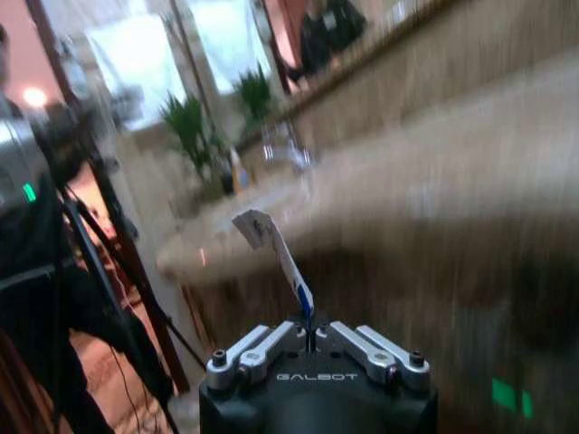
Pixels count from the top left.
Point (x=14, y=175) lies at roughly 50.6 centimetres from the camera.
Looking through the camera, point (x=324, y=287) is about 42.0 centimetres away.
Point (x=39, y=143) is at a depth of 52.5 centimetres.
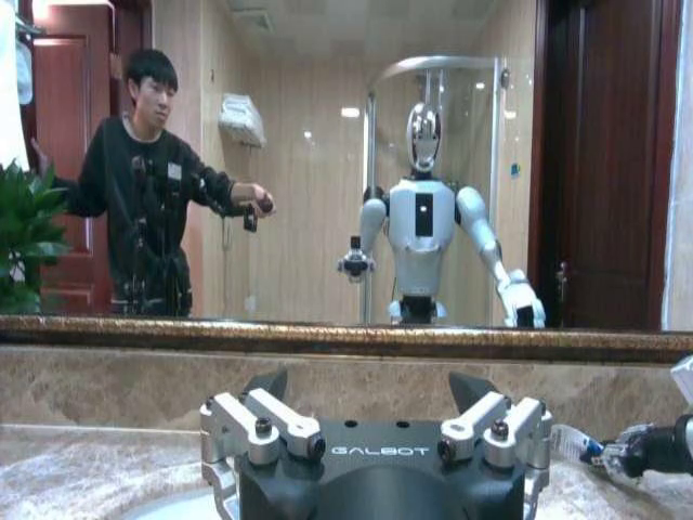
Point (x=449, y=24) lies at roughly 256.8 centimetres from the camera.
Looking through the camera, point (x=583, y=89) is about 159.2 centimetres away.
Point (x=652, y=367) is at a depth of 70.3 centimetres.
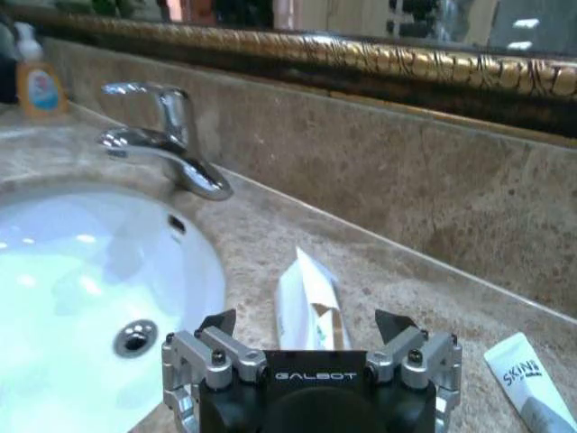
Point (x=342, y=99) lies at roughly 37.7 centimetres from the camera.
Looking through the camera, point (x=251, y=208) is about 43.4 centimetres away.
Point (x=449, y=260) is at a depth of 34.3 centimetres.
